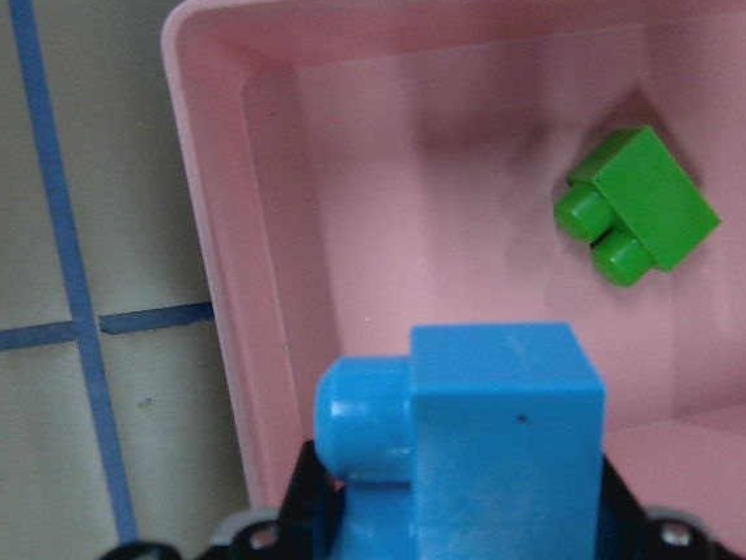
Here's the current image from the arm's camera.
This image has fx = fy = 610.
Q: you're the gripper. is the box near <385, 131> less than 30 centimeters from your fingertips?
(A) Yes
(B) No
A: (A) Yes
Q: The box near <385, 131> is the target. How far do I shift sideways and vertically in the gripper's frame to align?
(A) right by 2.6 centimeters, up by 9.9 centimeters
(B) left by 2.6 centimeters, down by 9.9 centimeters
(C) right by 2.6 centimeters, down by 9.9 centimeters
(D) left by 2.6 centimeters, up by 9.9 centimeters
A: (D) left by 2.6 centimeters, up by 9.9 centimeters
